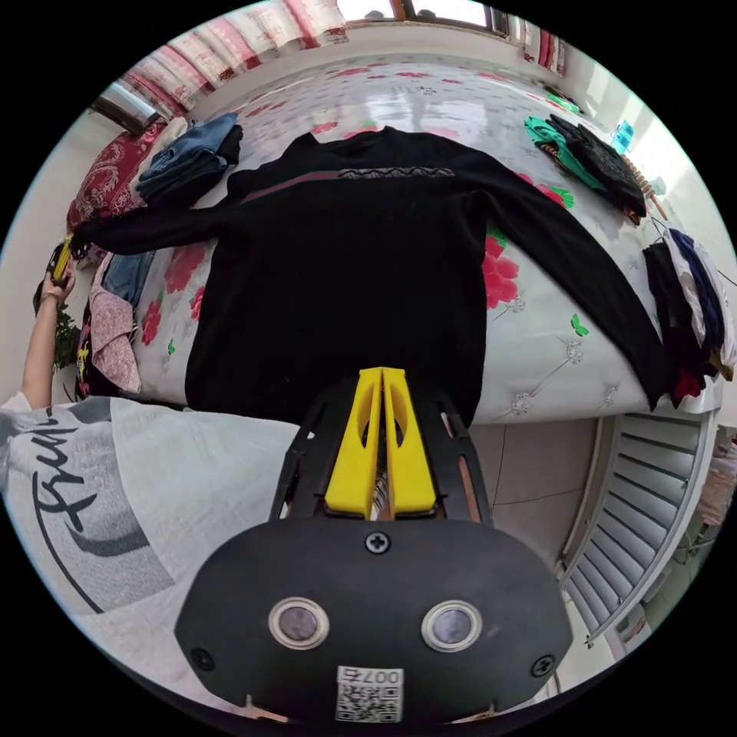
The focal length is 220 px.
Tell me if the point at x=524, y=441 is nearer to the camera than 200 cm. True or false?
True.
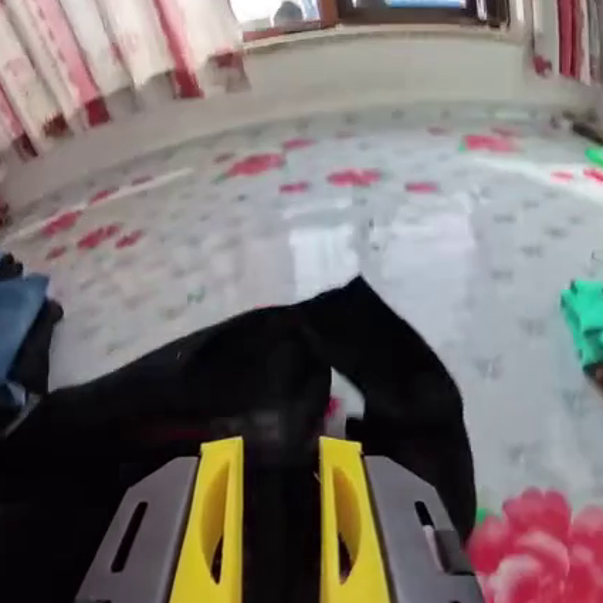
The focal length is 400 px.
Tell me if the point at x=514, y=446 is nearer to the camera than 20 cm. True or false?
False.
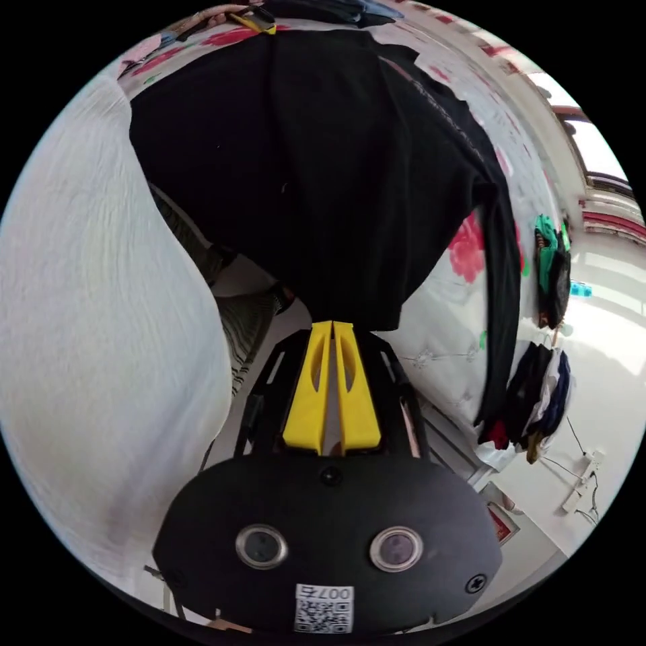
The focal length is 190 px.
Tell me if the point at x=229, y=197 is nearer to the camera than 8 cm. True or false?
False.
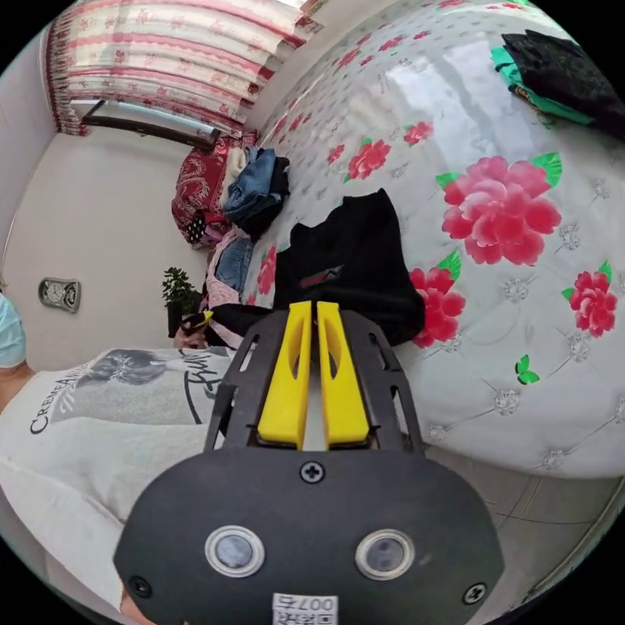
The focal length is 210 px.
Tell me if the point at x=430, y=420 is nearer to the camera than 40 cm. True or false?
True.
